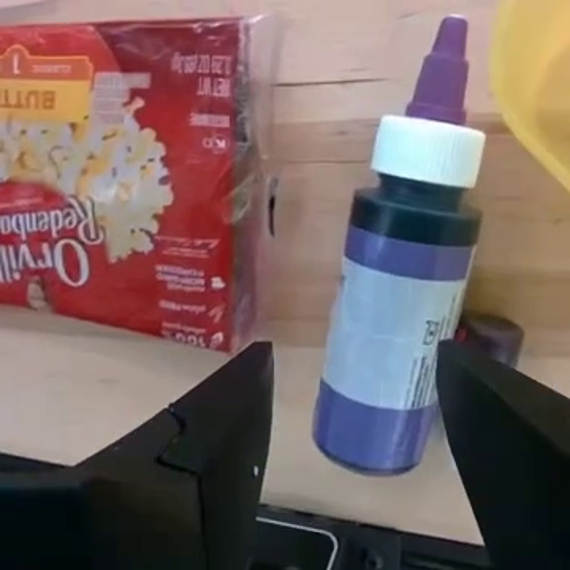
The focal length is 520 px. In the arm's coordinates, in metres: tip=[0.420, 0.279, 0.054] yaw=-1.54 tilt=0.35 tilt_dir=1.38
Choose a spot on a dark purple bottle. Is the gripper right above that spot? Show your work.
Dark purple bottle: at (395, 323)
Spot straight below the gripper: (394, 331)
Gap right in the picture: about 0.000 m
Gap up in the picture: about 0.002 m
Picture right, in the arm's axes = (cos(yaw), sin(yaw)) = (cos(-1.54), sin(-1.54)) = (0.031, -1.000)
Picture up, in the arm's axes = (-sin(yaw), cos(yaw)) = (1.000, 0.031)
Move = gap right * picture right + gap up * picture up = 0.000 * (0.031, -1.000) + 0.002 * (1.000, 0.031) = (0.002, 0.000) m
Target = tip + move = (0.420, 0.279) + (0.002, 0.000) = (0.422, 0.279) m
Distance to move = sqrt(0.002^2 + 0.000^2) = 0.002 m
Lined up (within 0.02 m)? 0.002 < 0.02, so yes
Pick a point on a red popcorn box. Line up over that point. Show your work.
Red popcorn box: at (68, 178)
Spot straight below the gripper: (394, 331)
Gap right in the picture: about -0.110 m
Gap up in the picture: about 0.034 m
Picture right, in the arm's axes = (cos(yaw), sin(yaw)) = (cos(-1.54), sin(-1.54)) = (0.031, -1.000)
Picture up, in the arm's axes = (-sin(yaw), cos(yaw)) = (1.000, 0.031)
Move = gap right * picture right + gap up * picture up = -0.110 * (0.031, -1.000) + 0.034 * (1.000, 0.031) = (0.031, 0.111) m
Target = tip + move = (0.420, 0.279) + (0.031, 0.111) = (0.451, 0.390) m
Distance to move = sqrt(0.031^2 + 0.111^2) = 0.115 m
Already lined up (within 0.02 m)? 0.115 >= 0.02, so no
